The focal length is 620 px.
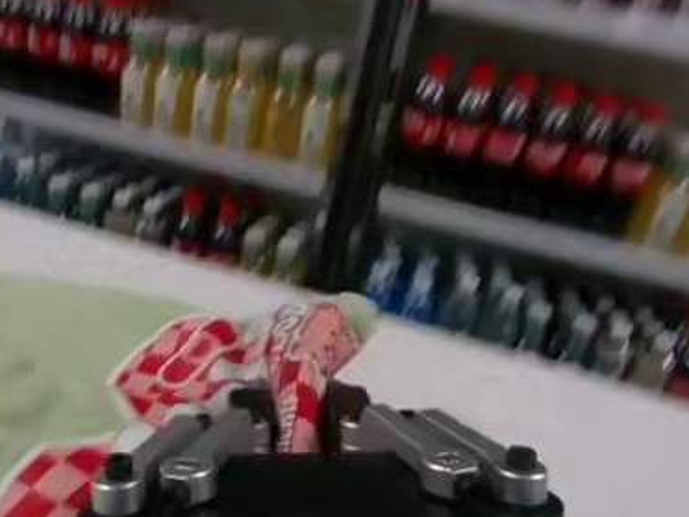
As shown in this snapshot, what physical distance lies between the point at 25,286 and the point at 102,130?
0.93m

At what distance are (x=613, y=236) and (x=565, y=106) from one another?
0.24 metres

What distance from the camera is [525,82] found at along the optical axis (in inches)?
44.39

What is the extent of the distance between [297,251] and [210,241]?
17.8 cm

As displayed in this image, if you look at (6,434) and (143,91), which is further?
(143,91)

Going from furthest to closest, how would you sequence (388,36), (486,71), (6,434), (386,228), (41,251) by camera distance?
1. (386,228)
2. (486,71)
3. (388,36)
4. (41,251)
5. (6,434)

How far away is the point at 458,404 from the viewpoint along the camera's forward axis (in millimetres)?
338

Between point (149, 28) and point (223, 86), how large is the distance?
18.6 cm

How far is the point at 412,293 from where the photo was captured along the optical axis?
118.8 centimetres

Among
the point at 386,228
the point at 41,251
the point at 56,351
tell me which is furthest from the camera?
the point at 386,228

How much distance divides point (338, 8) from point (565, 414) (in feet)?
3.93

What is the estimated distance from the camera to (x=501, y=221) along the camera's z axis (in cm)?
110.4

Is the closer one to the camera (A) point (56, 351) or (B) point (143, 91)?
(A) point (56, 351)

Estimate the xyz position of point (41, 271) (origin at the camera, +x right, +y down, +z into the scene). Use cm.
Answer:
(-18.7, 0.8, 36.1)

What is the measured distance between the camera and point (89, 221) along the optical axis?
1.27 m

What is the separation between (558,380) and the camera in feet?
1.30

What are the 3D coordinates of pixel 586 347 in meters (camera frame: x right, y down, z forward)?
(0.434, 0.162, 1.157)

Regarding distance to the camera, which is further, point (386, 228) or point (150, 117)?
point (386, 228)

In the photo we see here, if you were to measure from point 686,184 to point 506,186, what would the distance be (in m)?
0.29

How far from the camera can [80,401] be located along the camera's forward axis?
26.2 centimetres

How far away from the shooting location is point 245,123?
1.16 m

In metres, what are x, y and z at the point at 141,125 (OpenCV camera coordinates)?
(-0.405, -0.265, 1.192)

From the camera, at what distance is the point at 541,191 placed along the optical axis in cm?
113.9
